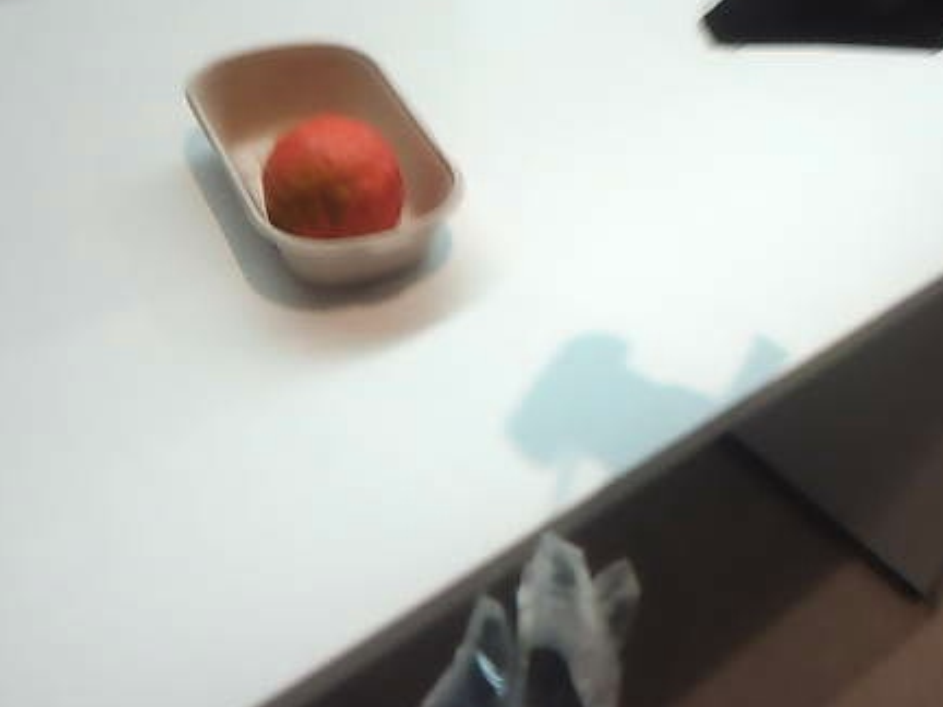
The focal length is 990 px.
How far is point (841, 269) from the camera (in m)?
0.60
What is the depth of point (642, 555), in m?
1.31
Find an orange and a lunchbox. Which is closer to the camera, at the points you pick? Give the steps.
Orange: pixel (332, 175), depth ≈ 50.0 cm
Lunchbox: pixel (221, 97), depth ≈ 58.6 cm
Depths: 50.0 < 58.6
Answer: orange
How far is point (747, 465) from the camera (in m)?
1.43
